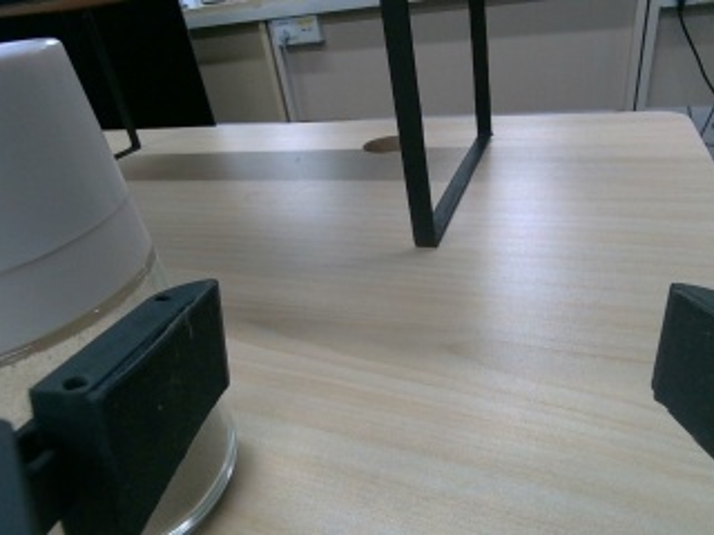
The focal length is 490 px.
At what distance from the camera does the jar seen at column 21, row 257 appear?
~3.6 inches

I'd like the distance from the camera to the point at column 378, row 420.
~6.9 inches

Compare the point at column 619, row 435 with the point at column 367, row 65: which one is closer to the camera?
the point at column 619, row 435

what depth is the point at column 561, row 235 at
~10.3 inches

